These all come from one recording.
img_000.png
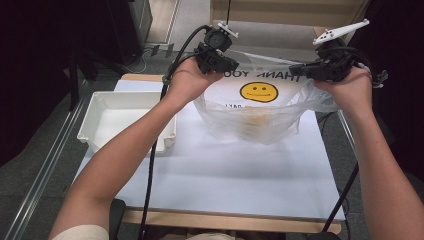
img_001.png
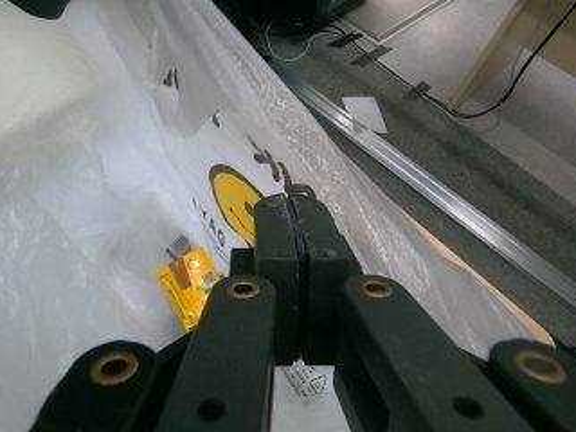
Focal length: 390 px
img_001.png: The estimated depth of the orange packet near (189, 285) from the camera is 27 centimetres.
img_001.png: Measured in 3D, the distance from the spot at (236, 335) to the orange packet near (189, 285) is 22 centimetres.
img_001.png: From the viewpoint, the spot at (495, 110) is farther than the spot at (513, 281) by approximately 40 centimetres.
